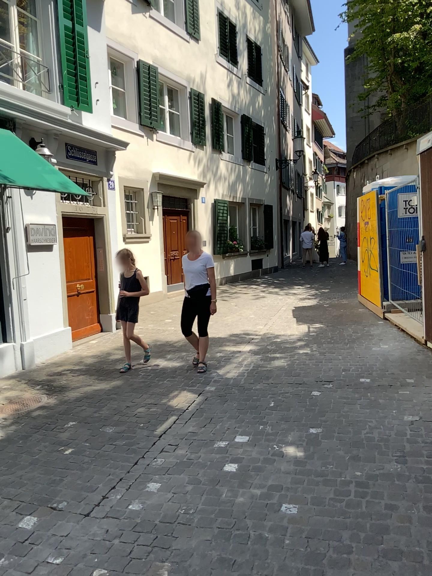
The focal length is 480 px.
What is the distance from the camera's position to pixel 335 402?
168 inches

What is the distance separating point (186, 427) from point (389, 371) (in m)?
2.30

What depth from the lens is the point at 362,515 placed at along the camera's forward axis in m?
2.58

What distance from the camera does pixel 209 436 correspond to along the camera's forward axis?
12.3 ft

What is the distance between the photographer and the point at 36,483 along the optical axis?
10.3 feet

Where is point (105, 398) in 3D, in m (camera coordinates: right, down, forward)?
(-1.09, 1.09, 4.68)

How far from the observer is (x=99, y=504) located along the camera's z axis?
2.89m

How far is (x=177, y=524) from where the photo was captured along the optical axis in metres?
2.64

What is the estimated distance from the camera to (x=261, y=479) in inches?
120

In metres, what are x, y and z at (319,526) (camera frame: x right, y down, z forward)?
(0.54, 1.26, 2.52)

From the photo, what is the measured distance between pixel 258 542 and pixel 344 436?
53.2 inches

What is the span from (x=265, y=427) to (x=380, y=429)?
2.87 feet

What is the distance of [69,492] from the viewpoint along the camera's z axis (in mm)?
3020

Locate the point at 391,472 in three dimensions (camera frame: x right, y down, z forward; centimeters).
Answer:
(109, 116, 299)

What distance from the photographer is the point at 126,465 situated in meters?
3.35
